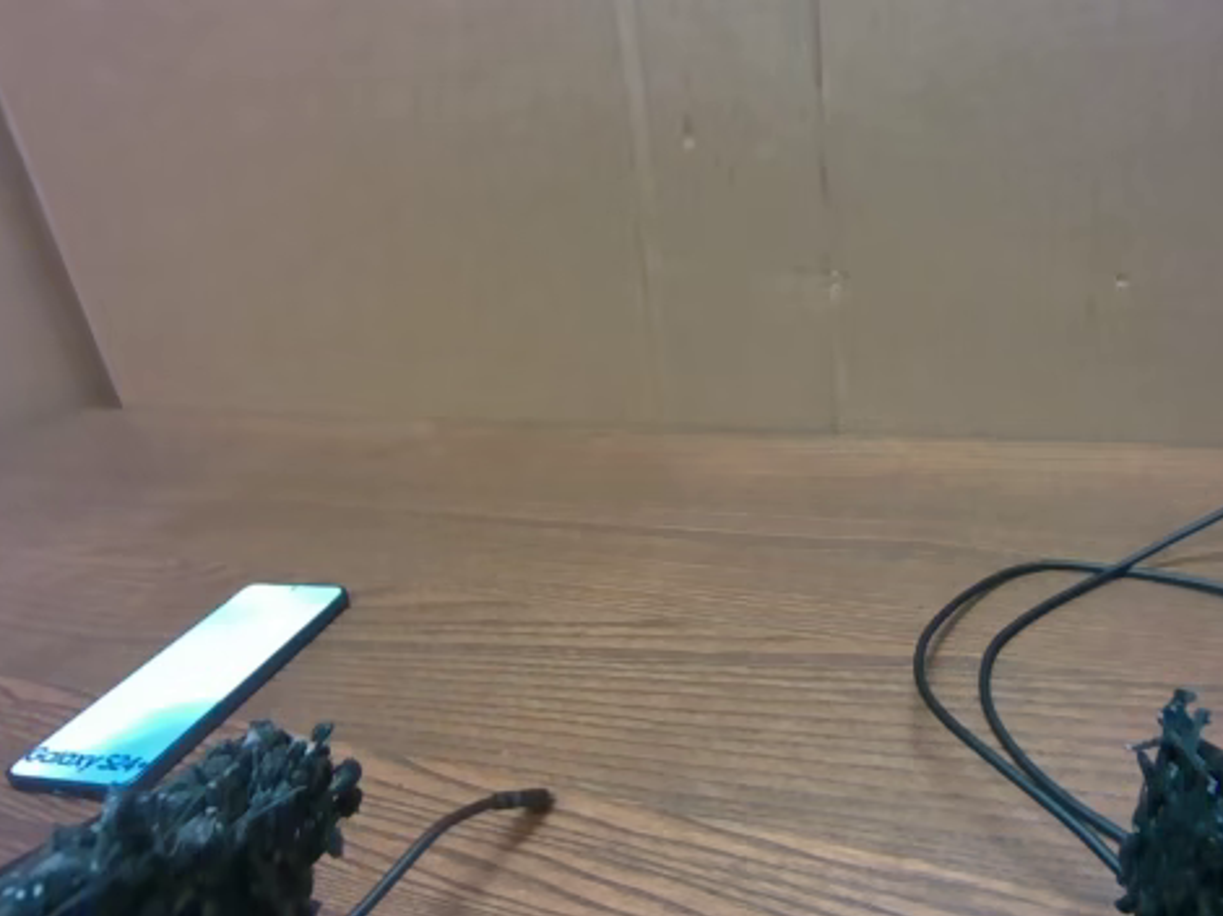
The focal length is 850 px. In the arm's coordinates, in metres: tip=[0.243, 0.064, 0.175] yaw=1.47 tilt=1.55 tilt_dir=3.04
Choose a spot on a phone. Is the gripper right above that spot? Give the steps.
Phone: pixel (113, 750)
Going straight down, the gripper lands: below the picture
Error right in the picture ≈ -0.314 m
Error up in the picture ≈ 0.225 m
Picture right, in the arm's axes = (cos(yaw), sin(yaw)) = (cos(1.47), sin(1.47)) = (0.101, 0.995)
Picture up, in the arm's axes = (-sin(yaw), cos(yaw)) = (-0.995, 0.101)
Move = error right · picture right + error up · picture up = -0.314 · (0.101, 0.995) + 0.225 · (-0.995, 0.101) = (-0.256, -0.290) m
New position = tip + move = (0.243, 0.064) + (-0.256, -0.290) = (-0.013, -0.226) m
Distance to move = √((-0.256)² + (-0.290)²) = 0.387 m
Lined up (within 0.02 m)? 0.387 ≥ 0.02, so no
